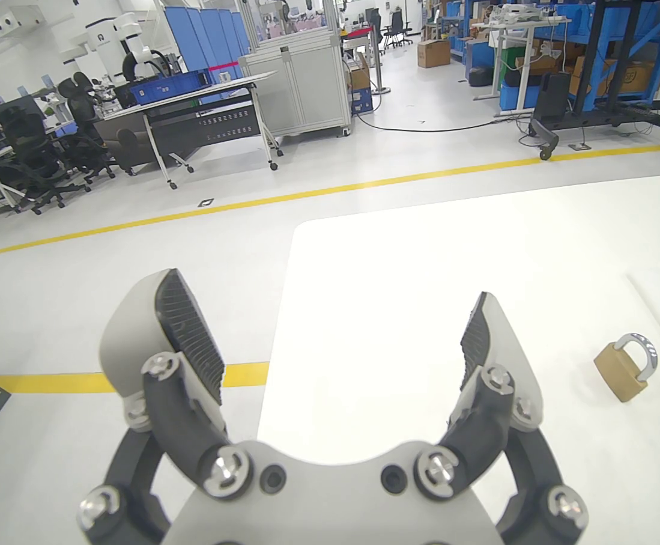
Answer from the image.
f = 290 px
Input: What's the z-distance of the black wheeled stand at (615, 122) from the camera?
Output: 193.5 centimeters
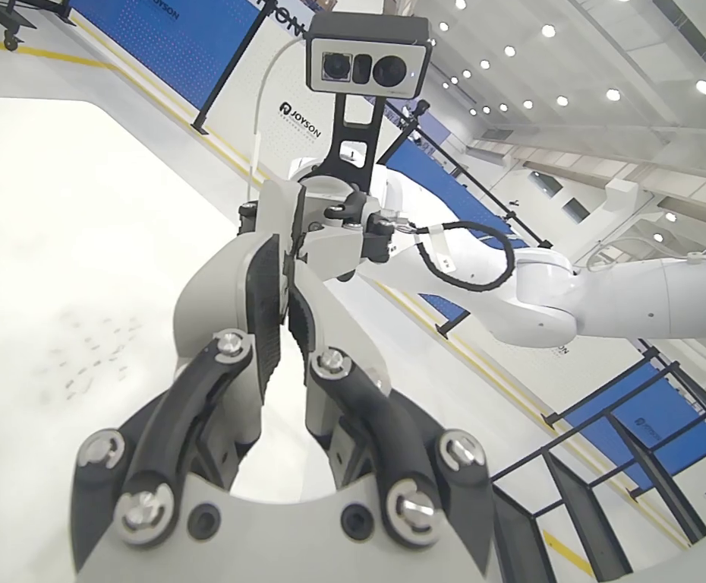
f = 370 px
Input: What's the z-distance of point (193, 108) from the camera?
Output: 291.7 centimeters
